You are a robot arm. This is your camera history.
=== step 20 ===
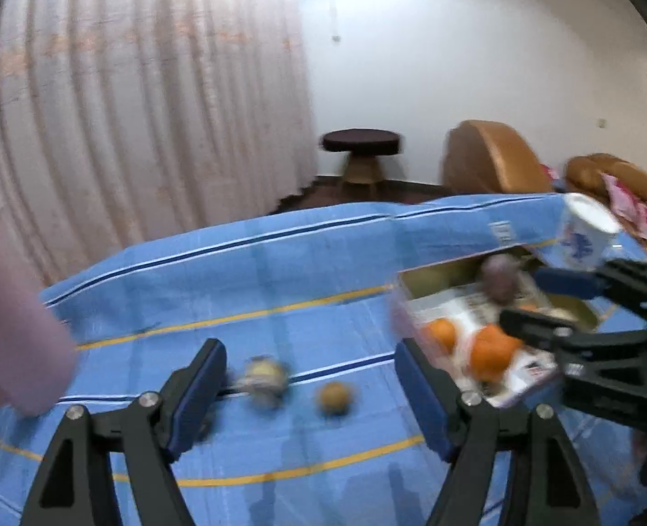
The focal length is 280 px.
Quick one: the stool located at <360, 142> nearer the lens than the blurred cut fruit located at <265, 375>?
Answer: No.
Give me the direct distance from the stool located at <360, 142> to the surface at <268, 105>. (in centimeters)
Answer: About 67.6 centimetres.
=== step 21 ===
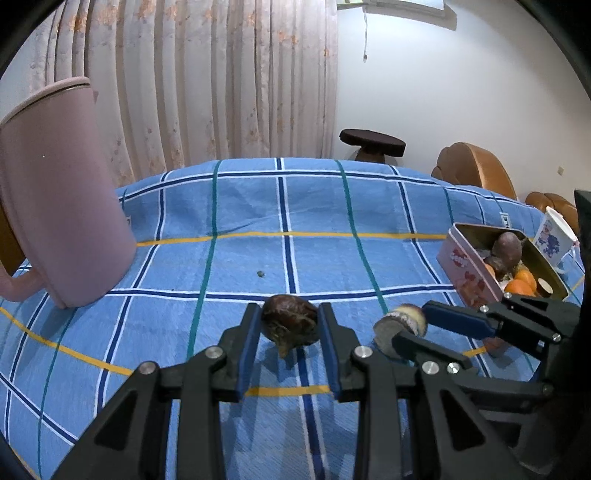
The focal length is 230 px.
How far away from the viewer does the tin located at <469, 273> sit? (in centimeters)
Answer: About 17.3 centimetres.
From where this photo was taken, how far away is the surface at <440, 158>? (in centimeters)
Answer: About 153.8 centimetres.
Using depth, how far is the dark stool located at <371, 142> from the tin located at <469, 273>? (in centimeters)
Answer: About 177.9 centimetres.
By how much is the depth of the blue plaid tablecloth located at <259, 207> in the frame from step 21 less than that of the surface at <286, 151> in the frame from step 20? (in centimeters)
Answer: 166.4 centimetres.
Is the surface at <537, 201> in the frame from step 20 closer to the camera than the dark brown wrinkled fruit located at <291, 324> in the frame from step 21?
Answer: No.
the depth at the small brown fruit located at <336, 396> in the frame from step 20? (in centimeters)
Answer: About 18.1 centimetres.
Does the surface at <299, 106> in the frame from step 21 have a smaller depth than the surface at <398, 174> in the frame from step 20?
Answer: Yes.
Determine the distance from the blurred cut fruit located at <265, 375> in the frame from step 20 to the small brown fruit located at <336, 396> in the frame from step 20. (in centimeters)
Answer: About 5.3 centimetres.
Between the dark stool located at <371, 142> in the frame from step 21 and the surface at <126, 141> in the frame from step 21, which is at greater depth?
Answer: The dark stool located at <371, 142> in the frame from step 21.
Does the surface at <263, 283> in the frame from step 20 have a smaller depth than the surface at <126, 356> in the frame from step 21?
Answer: No.
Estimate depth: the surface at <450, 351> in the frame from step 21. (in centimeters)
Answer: About 8.9 centimetres.
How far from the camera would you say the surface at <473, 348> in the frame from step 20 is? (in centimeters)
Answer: About 18.9 centimetres.
